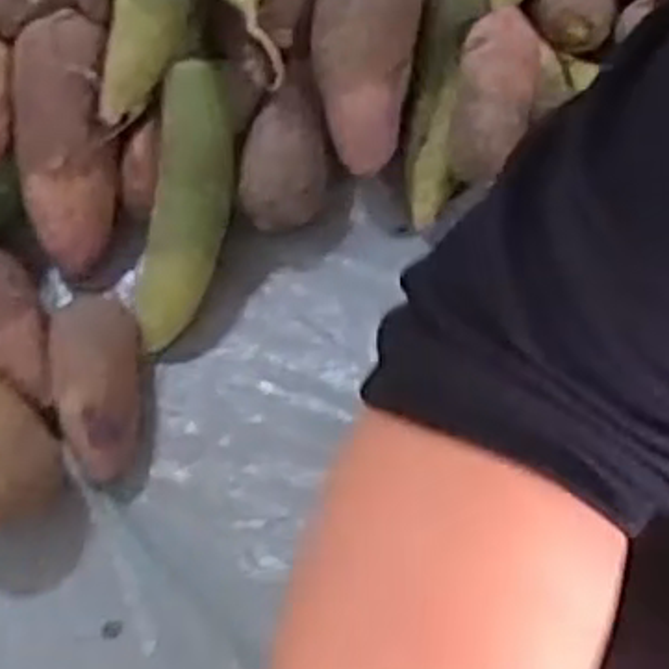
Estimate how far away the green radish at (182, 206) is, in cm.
83.2
